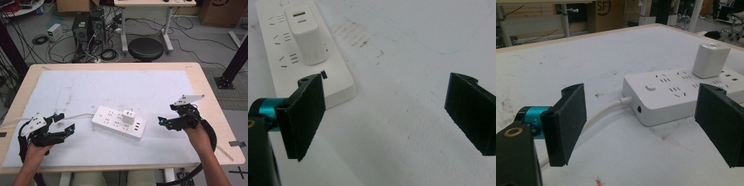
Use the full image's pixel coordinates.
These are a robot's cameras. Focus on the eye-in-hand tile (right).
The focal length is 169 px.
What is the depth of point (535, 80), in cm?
27.9
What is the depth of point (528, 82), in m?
0.27
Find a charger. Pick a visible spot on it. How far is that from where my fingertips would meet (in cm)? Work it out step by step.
Where the fingertips would meet: pixel (640, 104), depth ~ 11.4 cm
Charger: pixel (710, 60), depth ~ 25.9 cm
Ahead = object depth - fingertip depth = 25.9 - 11.4 = 14.5 cm
Right of the fingertips ~ 12.0 cm
Down from the fingertips ~ -5.8 cm
Distance = sqrt(ahead**2 + right**2 + down**2) = sqrt(14.5**2 + 12.0**2 + (-5.8)**2) = 19.7 cm
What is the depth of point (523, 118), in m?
0.08
